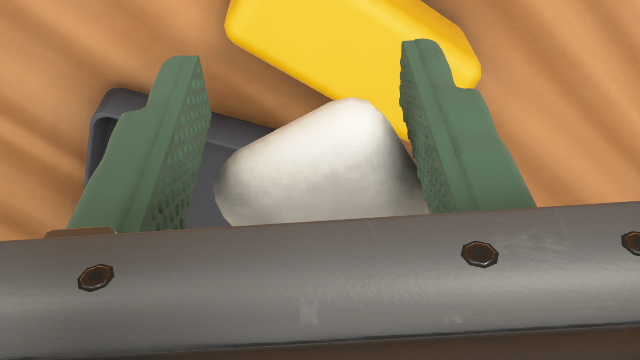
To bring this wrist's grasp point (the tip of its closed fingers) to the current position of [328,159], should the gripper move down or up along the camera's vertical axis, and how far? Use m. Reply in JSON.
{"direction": "down", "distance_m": 0.025}

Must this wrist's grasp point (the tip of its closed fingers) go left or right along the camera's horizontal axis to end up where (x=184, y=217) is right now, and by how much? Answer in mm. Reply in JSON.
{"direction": "left", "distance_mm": 27}

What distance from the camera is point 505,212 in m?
0.08

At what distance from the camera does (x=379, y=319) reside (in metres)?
0.07

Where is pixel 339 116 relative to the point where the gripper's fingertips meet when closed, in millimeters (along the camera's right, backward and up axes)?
(9, 33, -15)

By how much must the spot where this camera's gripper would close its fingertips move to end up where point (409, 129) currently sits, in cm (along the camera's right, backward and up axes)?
(2.9, 1.4, -1.6)

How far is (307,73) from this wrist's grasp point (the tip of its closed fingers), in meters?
0.12

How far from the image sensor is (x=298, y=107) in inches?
14.40

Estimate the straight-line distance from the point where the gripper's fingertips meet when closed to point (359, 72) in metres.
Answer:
0.13

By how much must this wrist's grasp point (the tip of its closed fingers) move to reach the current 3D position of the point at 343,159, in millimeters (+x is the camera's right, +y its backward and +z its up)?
(10, 34, -25)

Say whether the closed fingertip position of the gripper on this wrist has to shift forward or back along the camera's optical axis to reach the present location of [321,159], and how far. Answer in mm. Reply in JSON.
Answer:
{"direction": "back", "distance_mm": 33}

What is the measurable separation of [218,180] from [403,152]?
4.7 cm

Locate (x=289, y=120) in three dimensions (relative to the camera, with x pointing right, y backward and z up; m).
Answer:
(-0.020, -0.372, 0.040)

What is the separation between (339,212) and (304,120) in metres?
0.02

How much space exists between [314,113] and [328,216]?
0.03 metres

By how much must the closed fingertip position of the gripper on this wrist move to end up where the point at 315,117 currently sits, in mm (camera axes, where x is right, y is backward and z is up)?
(4, 30, -15)

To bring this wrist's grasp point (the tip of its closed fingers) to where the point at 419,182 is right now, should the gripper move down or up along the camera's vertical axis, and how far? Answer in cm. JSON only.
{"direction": "down", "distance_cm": 3.0}

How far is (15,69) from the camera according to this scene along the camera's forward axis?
344 mm

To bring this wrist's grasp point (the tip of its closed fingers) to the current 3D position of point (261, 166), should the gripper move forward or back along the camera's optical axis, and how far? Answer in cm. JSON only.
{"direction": "back", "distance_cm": 2.8}

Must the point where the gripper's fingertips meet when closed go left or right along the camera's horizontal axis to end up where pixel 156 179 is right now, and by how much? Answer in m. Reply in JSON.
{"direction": "left", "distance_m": 0.028}
